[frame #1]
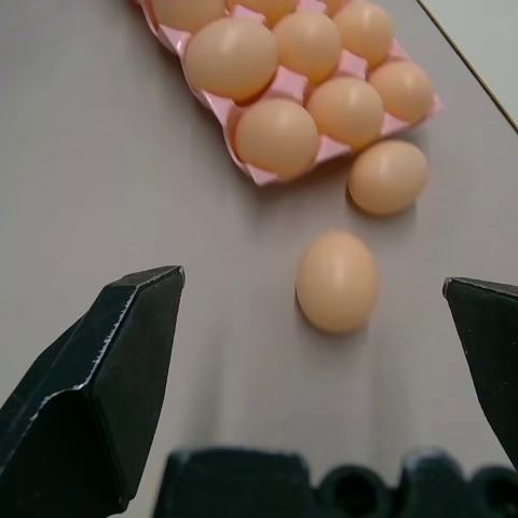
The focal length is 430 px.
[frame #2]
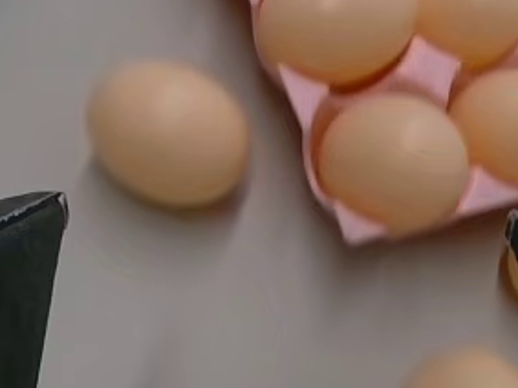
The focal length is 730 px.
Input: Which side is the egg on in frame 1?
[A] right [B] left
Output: [A] right
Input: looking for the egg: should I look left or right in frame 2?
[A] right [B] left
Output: [B] left
